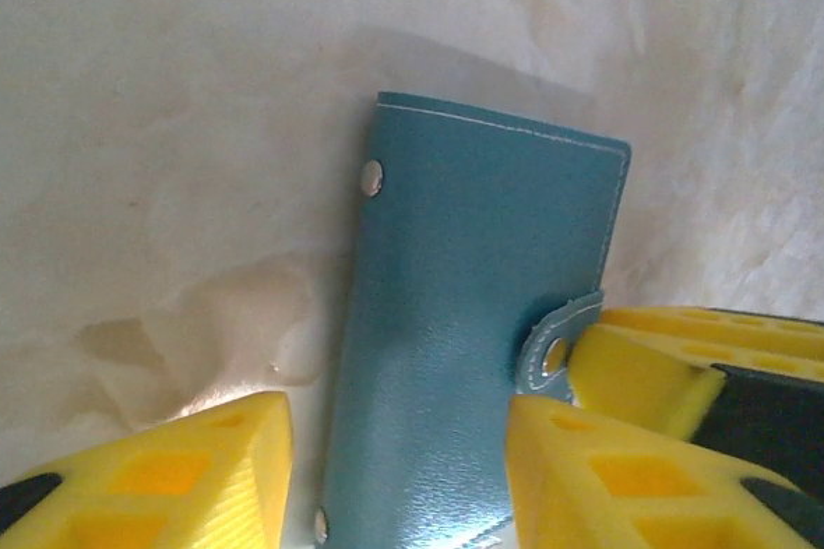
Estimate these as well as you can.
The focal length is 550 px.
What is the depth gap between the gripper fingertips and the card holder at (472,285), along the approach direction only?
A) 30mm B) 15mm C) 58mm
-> A) 30mm
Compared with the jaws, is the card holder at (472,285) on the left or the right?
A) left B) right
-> B) right
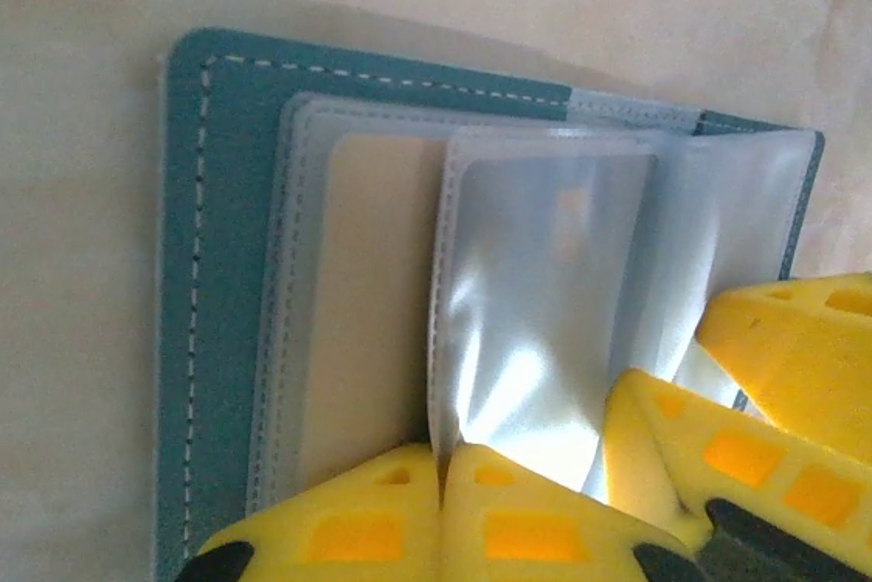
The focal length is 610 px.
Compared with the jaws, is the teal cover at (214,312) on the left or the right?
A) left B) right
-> A) left
